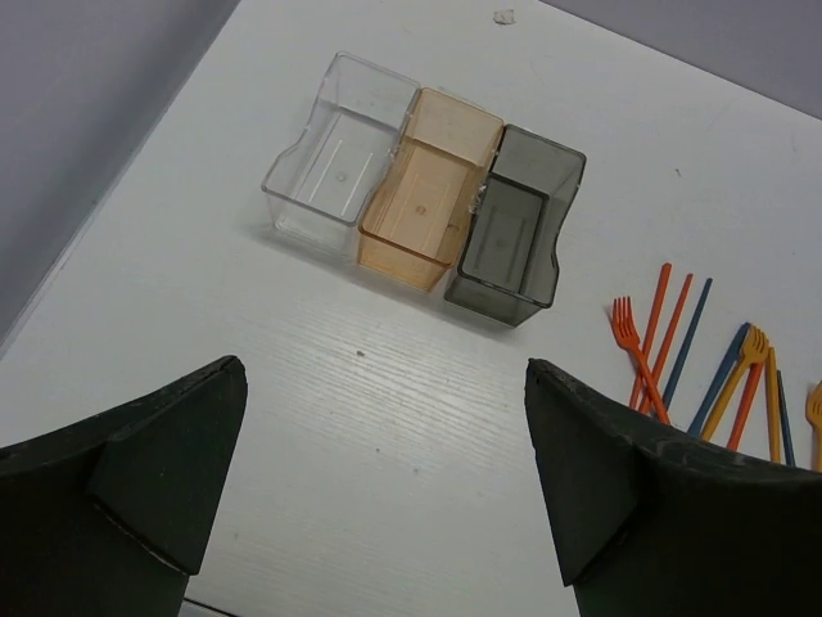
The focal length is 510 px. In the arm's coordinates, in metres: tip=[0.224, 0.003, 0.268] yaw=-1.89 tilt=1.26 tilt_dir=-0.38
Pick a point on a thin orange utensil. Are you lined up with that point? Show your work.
Thin orange utensil: pixel (623, 327)
Going straight down, the gripper lands at: (328, 454)
Error right in the picture ≈ 0.267 m
Error up in the picture ≈ 0.121 m
Picture right, in the arm's axes = (cos(yaw), sin(yaw)) = (cos(-1.89), sin(-1.89)) = (-0.314, -0.949)
Picture up, in the arm's axes = (-sin(yaw), cos(yaw)) = (0.949, -0.314)
Move = error right × picture right + error up × picture up = 0.267 × (-0.314, -0.949) + 0.121 × (0.949, -0.314) = (0.031, -0.291) m
New position = tip + move = (0.224, 0.003) + (0.031, -0.291) = (0.255, -0.288) m
Length of the move = √(0.031² + (-0.291)²) = 0.293 m
Lined up (within 0.02 m)? 0.293 ≥ 0.02, so no
